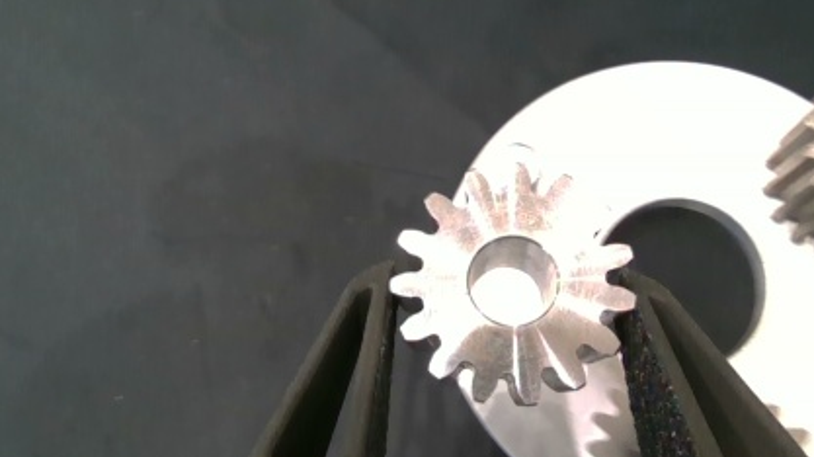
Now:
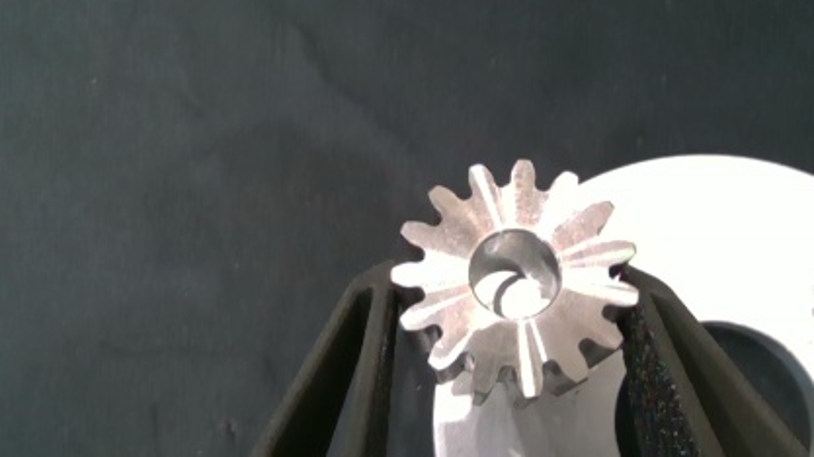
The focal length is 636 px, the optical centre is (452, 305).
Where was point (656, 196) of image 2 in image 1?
[626, 97]
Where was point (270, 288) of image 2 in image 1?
[295, 185]
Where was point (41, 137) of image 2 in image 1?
[92, 63]
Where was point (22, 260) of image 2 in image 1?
[79, 168]
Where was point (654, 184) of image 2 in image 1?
[624, 87]
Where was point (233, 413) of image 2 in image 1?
[266, 290]
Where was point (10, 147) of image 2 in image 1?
[65, 72]
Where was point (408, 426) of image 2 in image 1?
hidden
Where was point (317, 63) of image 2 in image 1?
out of view
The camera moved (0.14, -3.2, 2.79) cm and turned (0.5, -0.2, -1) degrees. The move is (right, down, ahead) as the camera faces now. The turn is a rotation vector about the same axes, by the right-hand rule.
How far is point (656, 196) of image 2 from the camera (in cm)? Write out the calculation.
Match in image 1: (626, 97)
Lens distortion: small
Corrected for the turn = (626, 97) rotated by (-0.5, 0.2, 1) degrees = (631, 106)
Disparity in y = 106 − 196 = -90 px
Pixels from centre = 106 − 305 = -199 px
Depth = (focal length × move down − pixels from centre × move ahead) / disparity = (636 × (-3.2) − (-199) × 2.79) / (-90) = (-2035.2 − (-555.21)) / (-90) = -1479.99 / (-90) = 16.4 cm
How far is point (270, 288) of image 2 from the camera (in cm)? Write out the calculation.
Match in image 1: (295, 185)
Lens distortion: small
Corrected for the turn = (295, 185) rotated by (-0.5, 0.2, 1) degrees = (300, 188)
Disparity in y = 188 − 288 = -100 px
Pixels from centre = 188 − 305 = -117 px
Depth = (focal length × move down − pixels from centre × move ahead) / disparity = (636 × (-3.2) − (-117) × 2.79) / (-100) = (-2035.2 − (-326.43)) / (-100) = -1708.77 / (-100) = 17.1 cm
